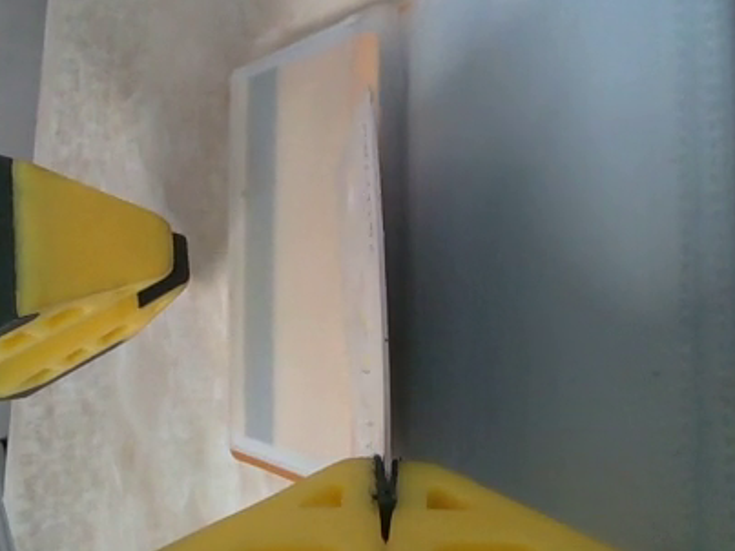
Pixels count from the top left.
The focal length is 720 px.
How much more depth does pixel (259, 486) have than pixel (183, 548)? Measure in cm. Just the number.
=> 13.0
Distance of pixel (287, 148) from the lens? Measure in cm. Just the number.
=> 15.6
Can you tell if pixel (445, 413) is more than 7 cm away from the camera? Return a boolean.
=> True
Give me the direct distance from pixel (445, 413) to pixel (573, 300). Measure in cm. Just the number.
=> 3.2
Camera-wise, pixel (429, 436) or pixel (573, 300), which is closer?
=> pixel (573, 300)
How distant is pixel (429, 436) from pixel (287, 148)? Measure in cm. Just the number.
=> 7.0
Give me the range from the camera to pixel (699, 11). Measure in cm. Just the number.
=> 8.2
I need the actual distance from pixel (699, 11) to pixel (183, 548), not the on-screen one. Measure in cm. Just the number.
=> 8.2
